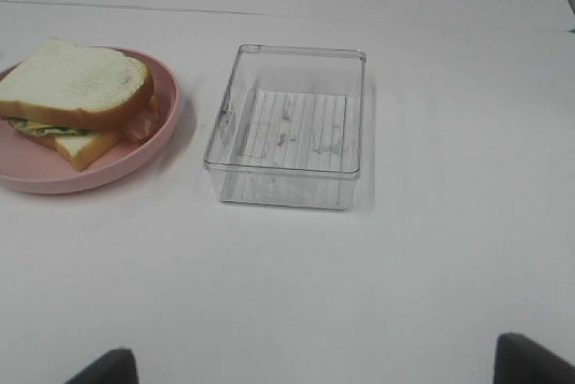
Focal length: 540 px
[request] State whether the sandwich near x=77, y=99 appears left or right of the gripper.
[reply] left
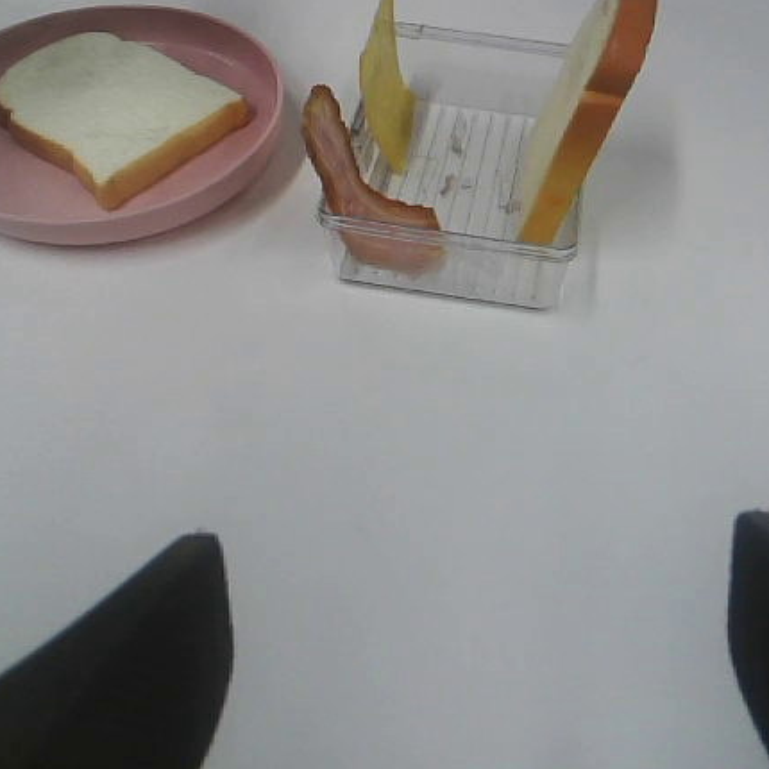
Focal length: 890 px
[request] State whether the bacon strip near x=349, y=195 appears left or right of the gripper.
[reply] left
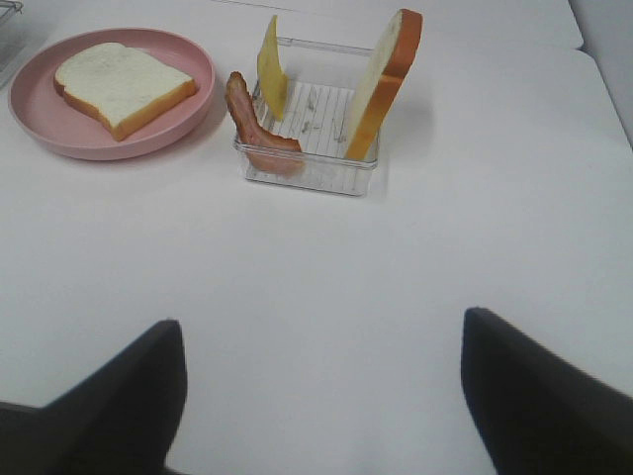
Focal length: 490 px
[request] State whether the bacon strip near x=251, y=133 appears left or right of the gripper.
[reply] left
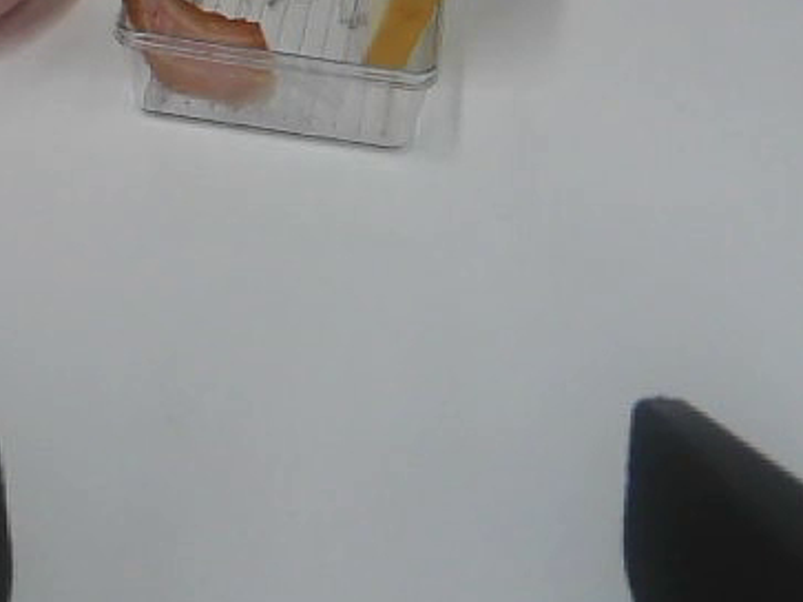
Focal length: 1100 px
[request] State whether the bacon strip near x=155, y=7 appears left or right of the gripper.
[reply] left
